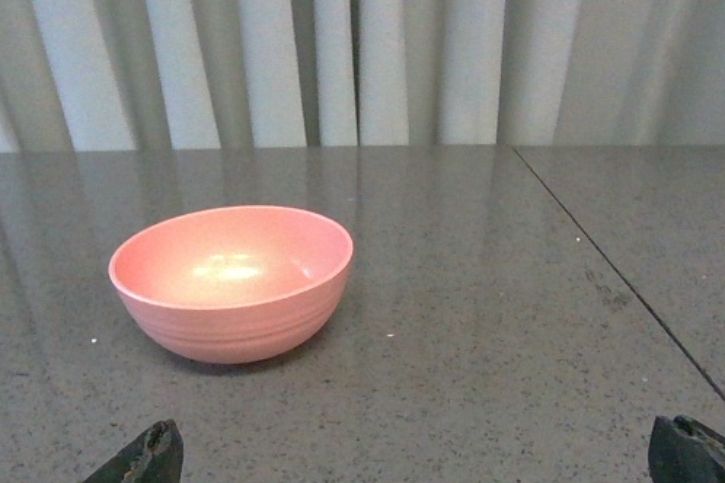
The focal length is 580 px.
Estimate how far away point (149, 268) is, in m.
0.36
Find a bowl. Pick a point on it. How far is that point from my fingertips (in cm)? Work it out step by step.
Where the fingertips would meet: at (397, 432), depth ≈ 10.0 cm
Bowl: at (235, 284), depth ≈ 40.2 cm
Forward = object depth - fingertip depth = 40.2 - 10.0 = 30.2 cm
Right of the fingertips ≈ -8.9 cm
Down from the fingertips ≈ -3.5 cm
Straight-line distance = sqrt(forward^2 + right^2 + down^2) = sqrt(30.2^2 + (-8.9)^2 + (-3.5)^2) = 31.7 cm
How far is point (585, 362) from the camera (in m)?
0.33
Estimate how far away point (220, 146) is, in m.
0.74
